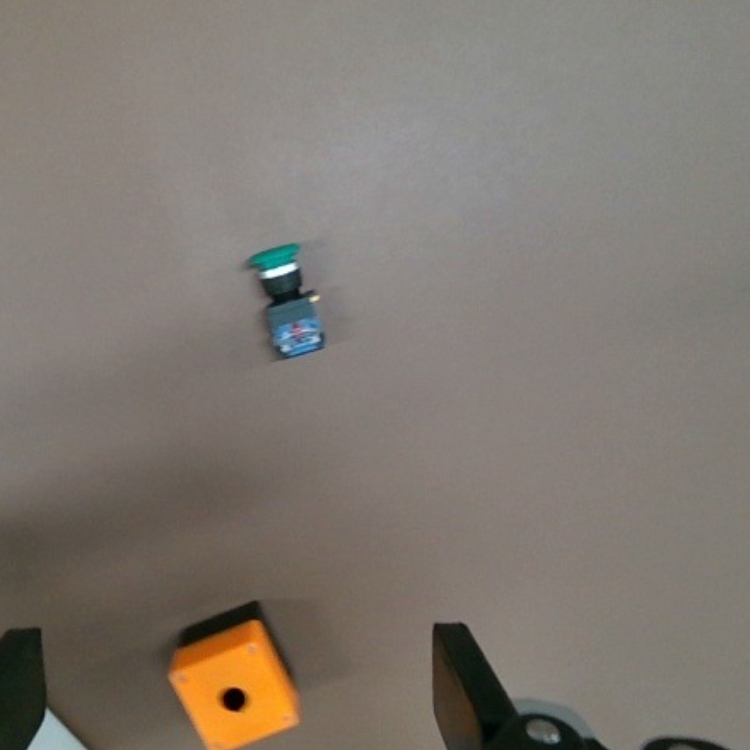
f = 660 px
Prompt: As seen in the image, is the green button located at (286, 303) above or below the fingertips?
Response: In the image, the green button located at (286, 303) is above the fingertips.

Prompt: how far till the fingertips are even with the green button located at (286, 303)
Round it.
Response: That'd be 32 cm.

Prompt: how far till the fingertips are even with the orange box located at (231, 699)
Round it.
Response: That'd be 32 cm.

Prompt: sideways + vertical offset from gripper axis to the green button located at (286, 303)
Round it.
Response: Slide 2 cm to the right and 9 cm up.

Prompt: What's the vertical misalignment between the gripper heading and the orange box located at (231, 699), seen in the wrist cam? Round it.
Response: Go 21 cm down.

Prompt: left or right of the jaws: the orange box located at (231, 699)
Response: Should be left.

